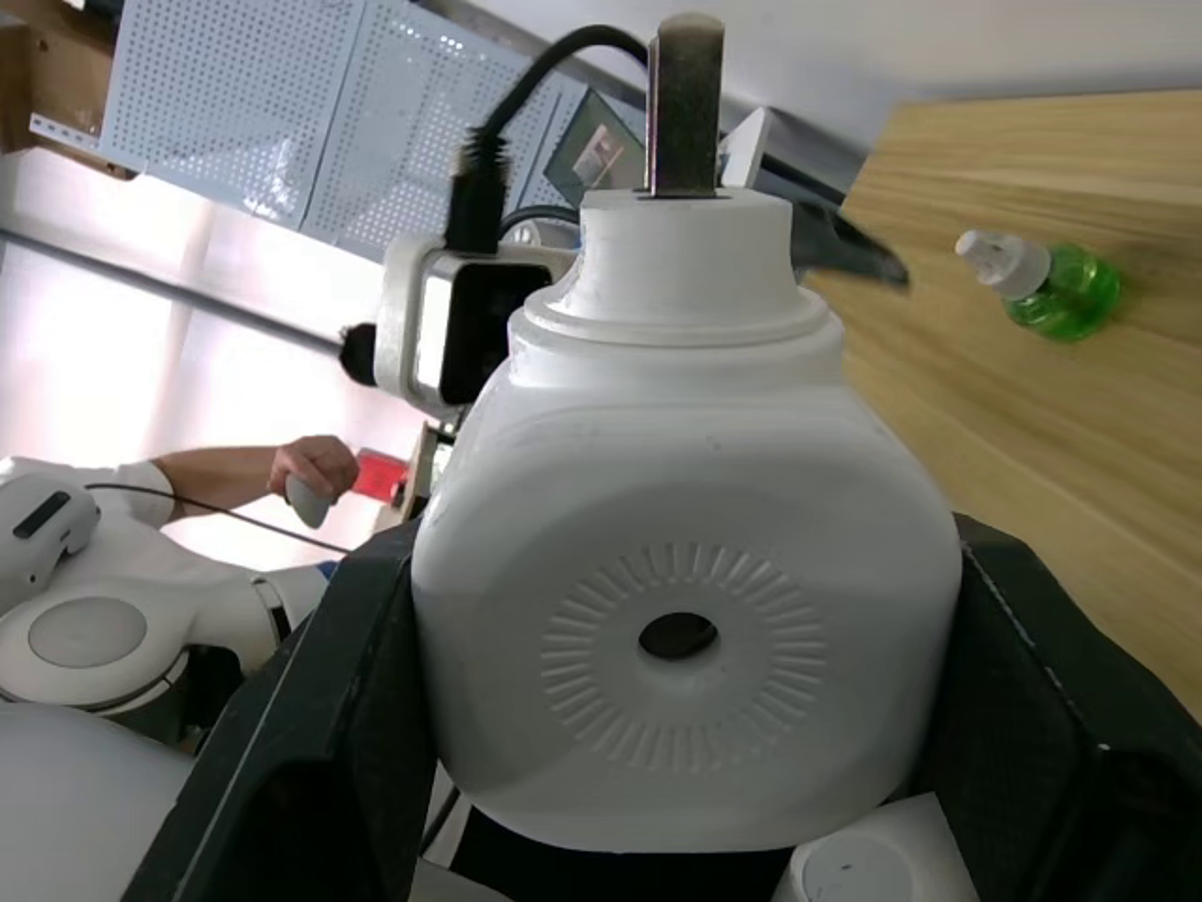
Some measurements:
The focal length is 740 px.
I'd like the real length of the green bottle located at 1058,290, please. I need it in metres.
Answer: ~0.081 metres
